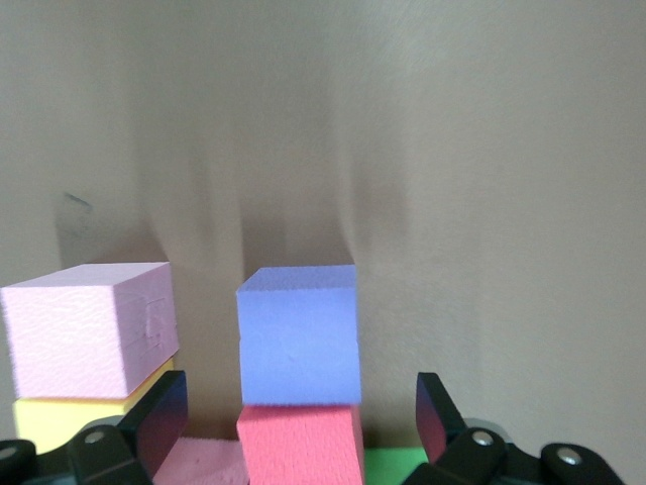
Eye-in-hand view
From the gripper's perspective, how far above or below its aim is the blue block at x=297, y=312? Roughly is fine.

30 millimeters up

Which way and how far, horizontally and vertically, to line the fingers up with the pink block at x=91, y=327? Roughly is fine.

107 millimeters left / 19 millimeters up

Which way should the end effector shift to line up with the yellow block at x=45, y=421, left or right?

Left

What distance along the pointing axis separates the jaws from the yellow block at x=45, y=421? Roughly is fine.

33 millimeters

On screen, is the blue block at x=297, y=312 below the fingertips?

No

